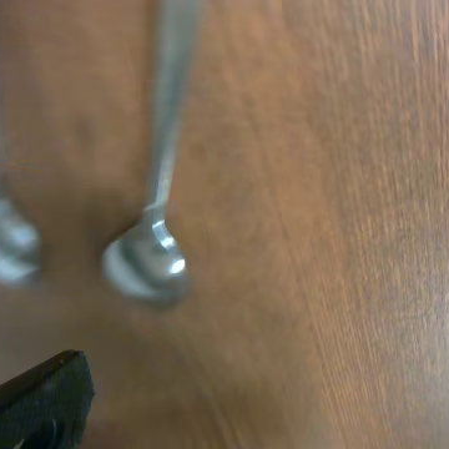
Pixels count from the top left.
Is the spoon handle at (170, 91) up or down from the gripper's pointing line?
up
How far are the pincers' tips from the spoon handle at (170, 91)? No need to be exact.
127 millimeters
